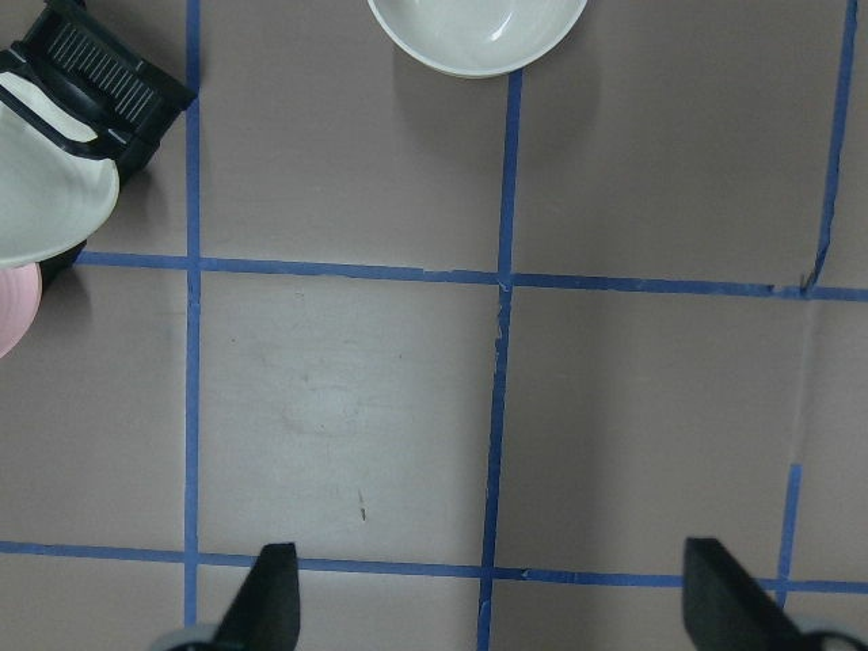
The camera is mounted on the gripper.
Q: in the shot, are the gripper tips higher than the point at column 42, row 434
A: no
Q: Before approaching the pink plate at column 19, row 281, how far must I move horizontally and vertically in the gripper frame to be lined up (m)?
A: left by 0.32 metres, up by 0.06 metres
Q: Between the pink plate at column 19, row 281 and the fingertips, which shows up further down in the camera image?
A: the fingertips
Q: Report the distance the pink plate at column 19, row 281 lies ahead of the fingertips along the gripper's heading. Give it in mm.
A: 304 millimetres
